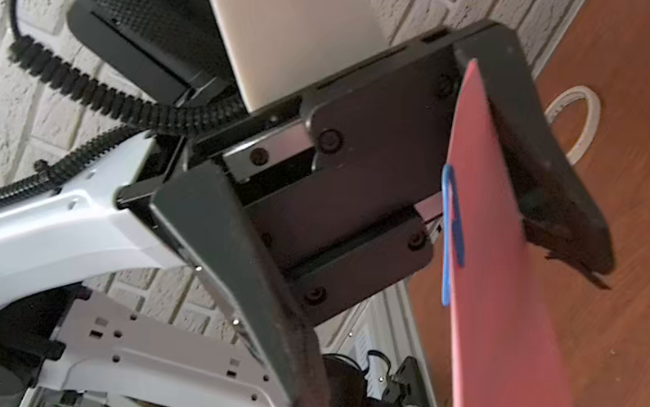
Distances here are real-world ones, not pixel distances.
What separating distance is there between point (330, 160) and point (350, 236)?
2.7cm

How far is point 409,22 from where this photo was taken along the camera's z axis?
2.268ft

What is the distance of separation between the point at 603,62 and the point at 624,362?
0.294 metres

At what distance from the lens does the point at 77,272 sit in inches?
14.30

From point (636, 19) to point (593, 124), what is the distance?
107mm

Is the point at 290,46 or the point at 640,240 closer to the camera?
the point at 290,46

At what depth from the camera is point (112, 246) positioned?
0.335 metres

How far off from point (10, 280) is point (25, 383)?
100 millimetres

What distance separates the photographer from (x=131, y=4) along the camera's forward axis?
0.602 feet

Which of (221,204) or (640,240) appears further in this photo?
(640,240)

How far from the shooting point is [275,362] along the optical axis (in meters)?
0.153

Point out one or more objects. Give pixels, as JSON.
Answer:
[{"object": "blue paperclip", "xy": [452, 229]}]

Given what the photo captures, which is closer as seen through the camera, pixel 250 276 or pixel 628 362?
pixel 250 276

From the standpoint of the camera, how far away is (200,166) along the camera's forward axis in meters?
0.181

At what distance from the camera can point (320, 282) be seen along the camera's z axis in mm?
196

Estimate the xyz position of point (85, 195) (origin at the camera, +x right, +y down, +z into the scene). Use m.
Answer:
(-0.116, -0.003, 0.323)

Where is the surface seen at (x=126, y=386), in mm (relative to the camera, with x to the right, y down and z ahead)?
(-152, 140, 495)

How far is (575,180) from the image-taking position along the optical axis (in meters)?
0.149
